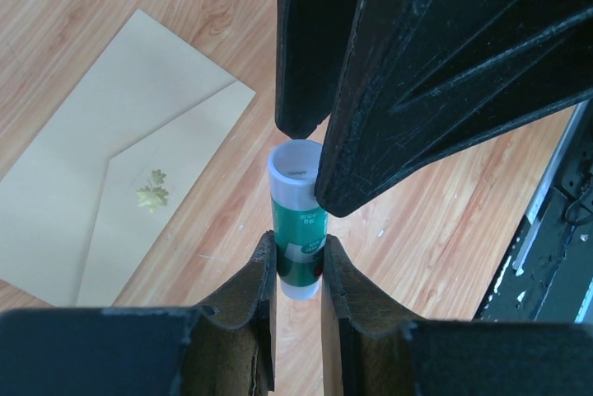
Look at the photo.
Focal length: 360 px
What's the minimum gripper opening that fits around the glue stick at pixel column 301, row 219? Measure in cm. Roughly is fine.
2 centimetres
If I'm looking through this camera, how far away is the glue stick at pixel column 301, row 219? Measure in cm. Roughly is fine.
11 centimetres
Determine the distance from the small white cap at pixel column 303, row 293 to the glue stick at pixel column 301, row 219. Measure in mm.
48 millimetres
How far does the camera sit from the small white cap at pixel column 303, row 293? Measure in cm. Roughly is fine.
14 centimetres
